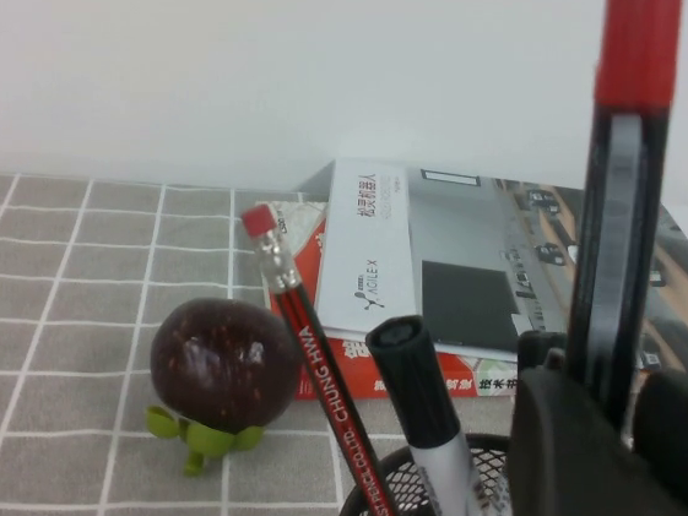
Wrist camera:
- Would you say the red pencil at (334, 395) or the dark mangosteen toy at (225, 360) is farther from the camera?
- The dark mangosteen toy
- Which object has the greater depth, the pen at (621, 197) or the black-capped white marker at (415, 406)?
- The black-capped white marker
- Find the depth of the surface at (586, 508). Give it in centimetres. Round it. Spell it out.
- Seven centimetres
